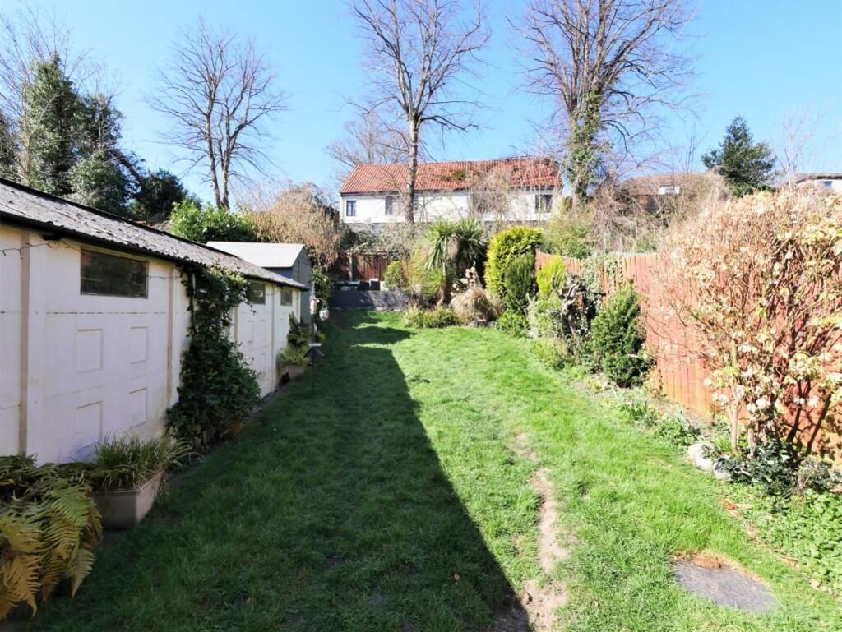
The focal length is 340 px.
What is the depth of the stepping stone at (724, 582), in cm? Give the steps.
Endpoints: (674, 563), (774, 607)
Physical size: about 57.5 cm
Size in the image = sqrt((774 - 674)^2 + (607 - 563)^2) = 109 px
Distance from the camera = focal length * physical size / size in the image = 340 * 57.5 / 109 = 179.4 cm
